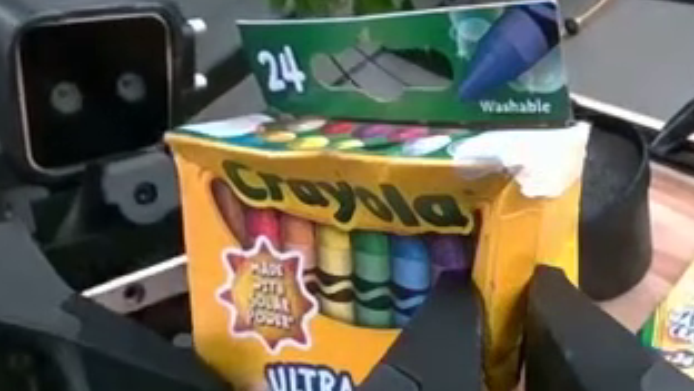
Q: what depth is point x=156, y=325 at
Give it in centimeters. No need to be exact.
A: 17 centimeters
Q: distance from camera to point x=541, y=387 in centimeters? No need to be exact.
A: 8 centimeters
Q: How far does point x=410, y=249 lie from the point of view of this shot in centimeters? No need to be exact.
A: 11 centimeters
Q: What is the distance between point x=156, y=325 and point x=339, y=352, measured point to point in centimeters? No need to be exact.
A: 7 centimeters
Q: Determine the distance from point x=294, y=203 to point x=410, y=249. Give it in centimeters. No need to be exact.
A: 2 centimeters
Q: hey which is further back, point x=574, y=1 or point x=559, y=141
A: point x=574, y=1
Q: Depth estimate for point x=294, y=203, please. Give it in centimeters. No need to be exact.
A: 12 centimeters
